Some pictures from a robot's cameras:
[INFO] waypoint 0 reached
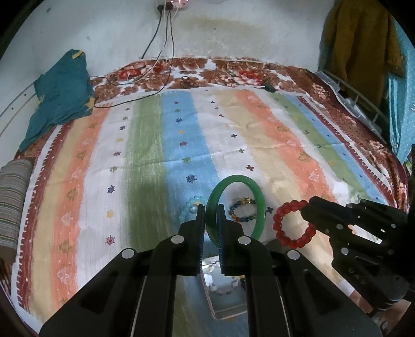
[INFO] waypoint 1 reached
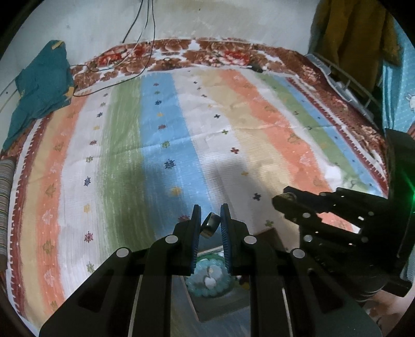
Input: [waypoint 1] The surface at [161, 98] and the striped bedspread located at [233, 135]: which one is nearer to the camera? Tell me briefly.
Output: The striped bedspread located at [233, 135], it seems.
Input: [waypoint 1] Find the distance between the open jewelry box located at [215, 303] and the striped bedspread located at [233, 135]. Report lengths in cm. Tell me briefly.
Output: 35.4 cm
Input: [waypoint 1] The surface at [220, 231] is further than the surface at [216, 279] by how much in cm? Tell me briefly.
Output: Around 5.3 cm, I think.
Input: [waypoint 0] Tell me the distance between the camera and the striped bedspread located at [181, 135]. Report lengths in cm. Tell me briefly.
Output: Estimated at 44.4 cm.
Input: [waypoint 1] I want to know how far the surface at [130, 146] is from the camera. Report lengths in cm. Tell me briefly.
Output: The surface at [130, 146] sits about 33.0 cm away.
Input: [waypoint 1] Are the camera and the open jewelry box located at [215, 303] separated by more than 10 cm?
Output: yes
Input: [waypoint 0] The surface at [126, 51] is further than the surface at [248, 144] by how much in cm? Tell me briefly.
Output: 19.9 cm behind.
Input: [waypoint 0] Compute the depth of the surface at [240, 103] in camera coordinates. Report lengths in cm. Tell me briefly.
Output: 59.2 cm from the camera.
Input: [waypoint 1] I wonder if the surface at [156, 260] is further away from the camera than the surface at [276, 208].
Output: no
